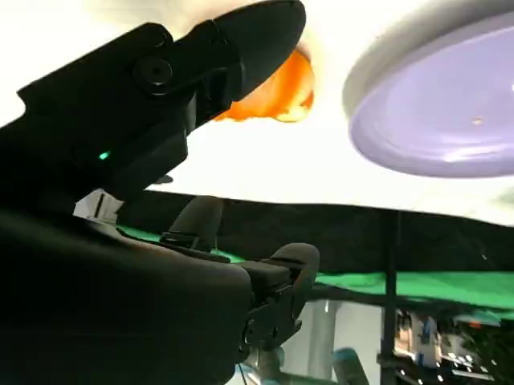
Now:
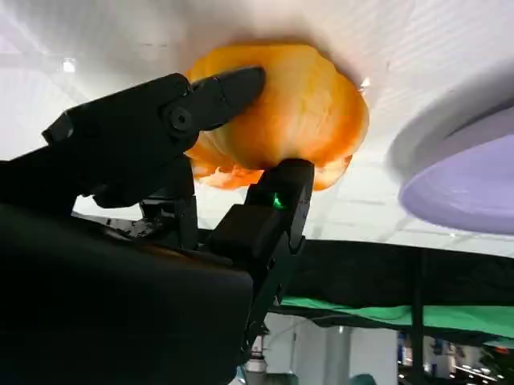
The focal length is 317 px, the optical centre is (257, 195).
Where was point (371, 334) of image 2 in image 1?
[356, 314]
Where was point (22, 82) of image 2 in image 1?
[33, 28]
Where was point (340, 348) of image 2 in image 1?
[326, 326]
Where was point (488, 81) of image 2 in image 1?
[402, 25]
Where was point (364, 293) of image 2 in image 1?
[343, 262]
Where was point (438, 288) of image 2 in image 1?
[412, 257]
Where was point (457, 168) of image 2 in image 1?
[397, 111]
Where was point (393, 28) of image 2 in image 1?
out of view
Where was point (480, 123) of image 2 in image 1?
[398, 60]
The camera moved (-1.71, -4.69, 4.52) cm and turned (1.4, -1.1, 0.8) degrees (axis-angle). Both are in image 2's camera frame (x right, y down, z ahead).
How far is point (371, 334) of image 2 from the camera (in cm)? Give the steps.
In image 1: (356, 314)
Lens distortion: small
With the camera's turn undone = (356, 314) rotated by (-1.4, 1.1, -0.8) degrees = (365, 322)
Parallax in y = 322 - 334 = -12 px
Pixels from centre = 322 - 195 = 127 px
Depth = (focal length × move down - pixels from centre × move ahead) / parallax = (317 × (-4.69) - 127 × 4.52) / (-12) = (-1486.73 - 574.04) / (-12) = -2060.77 / (-12) = 171.7 cm
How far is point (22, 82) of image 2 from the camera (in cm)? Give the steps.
In image 1: (33, 28)
Lens distortion: small
With the camera's turn undone = (33, 28) rotated by (-1.4, 1.1, -0.8) degrees = (42, 43)
Parallax in y = 43 - 82 = -39 px
Pixels from centre = 43 - 195 = -152 px
Depth = (focal length × move down - pixels from centre × move ahead) / parallax = (317 × (-4.69) - (-152) × 4.52) / (-39) = (-1486.73 - (-687.04)) / (-39) = -799.69 / (-39) = 20.5 cm
